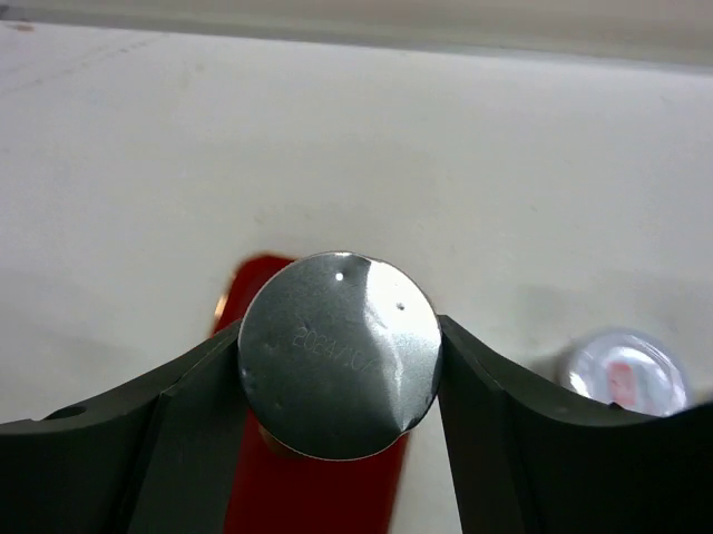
For a 30 mm opening, is the silver-lidded jar at (340, 338) narrow enough? Return JSON.
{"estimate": false}
What depth would a depth sensor at the camera report for the silver-lidded jar at (340, 338) in mm? Return JSON.
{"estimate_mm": 117}
